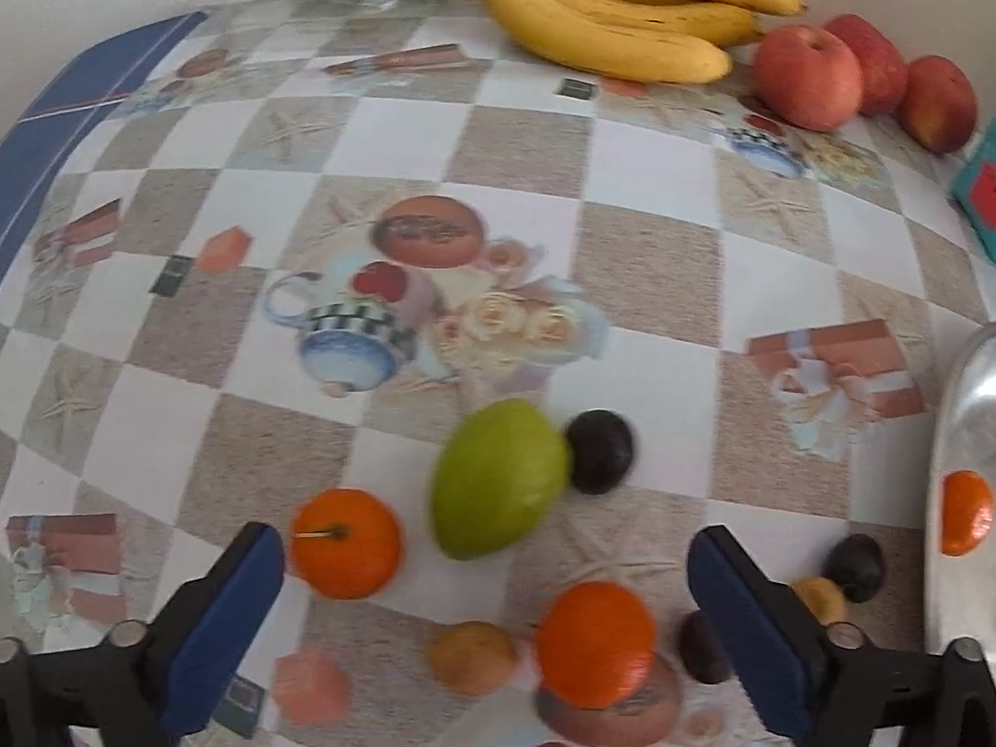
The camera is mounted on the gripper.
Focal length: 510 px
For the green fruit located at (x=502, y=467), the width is four centimetres.
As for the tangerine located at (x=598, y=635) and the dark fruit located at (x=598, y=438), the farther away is the dark fruit.
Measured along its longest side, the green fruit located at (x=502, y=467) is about five centimetres.
